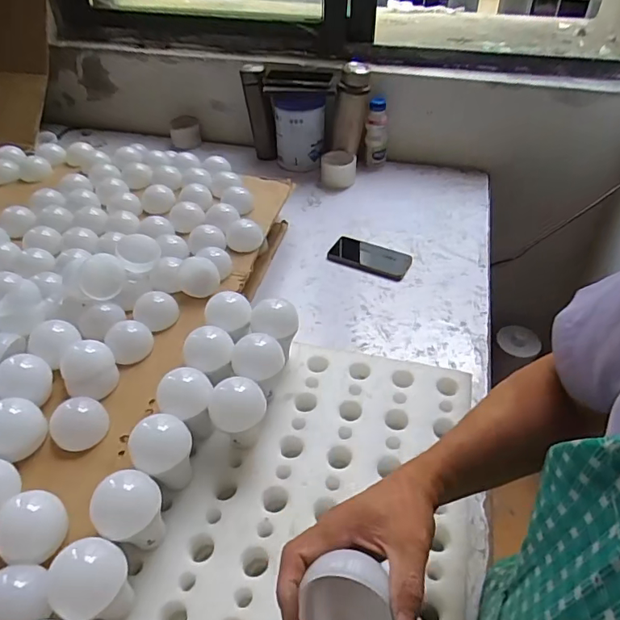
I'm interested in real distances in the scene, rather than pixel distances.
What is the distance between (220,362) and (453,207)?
768mm

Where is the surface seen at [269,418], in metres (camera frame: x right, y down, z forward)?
(-0.054, 0.143, 0.650)

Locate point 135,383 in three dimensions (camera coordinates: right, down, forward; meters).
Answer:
(-0.237, 0.099, 0.669)

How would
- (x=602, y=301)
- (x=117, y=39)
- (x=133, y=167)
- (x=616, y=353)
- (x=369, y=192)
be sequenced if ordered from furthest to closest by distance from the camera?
(x=117, y=39) → (x=369, y=192) → (x=133, y=167) → (x=602, y=301) → (x=616, y=353)

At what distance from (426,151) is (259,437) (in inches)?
38.84

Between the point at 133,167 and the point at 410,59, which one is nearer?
the point at 133,167

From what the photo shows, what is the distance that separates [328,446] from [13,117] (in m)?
1.304

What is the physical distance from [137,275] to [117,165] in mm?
445

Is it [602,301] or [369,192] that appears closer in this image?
[602,301]

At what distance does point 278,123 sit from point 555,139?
0.703m

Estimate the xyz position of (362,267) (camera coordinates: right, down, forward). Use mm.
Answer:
(108, -87, 1013)

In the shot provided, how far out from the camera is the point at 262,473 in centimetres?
59.4

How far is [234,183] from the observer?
998 mm

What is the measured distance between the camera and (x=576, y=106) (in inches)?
47.33

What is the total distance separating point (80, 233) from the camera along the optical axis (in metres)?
0.881

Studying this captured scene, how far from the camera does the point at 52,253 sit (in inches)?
33.99

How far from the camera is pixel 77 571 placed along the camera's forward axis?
43.9cm

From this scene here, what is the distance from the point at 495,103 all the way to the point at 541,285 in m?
0.513

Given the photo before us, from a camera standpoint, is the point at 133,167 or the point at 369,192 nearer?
the point at 133,167

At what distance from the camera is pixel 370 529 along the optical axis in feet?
1.122

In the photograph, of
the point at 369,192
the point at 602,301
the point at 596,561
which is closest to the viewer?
the point at 596,561

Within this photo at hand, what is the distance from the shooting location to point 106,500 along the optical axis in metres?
0.484

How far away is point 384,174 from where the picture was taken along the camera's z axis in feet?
4.312
